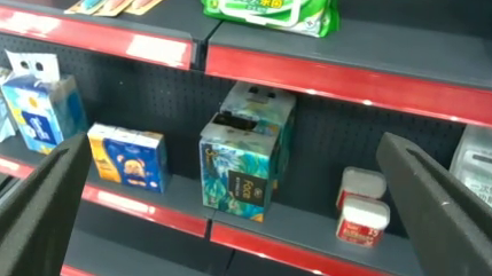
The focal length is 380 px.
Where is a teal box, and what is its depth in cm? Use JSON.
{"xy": [44, 102], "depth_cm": 78.2}
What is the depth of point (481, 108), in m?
0.427
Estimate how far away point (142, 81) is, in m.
0.962
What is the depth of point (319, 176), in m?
0.867
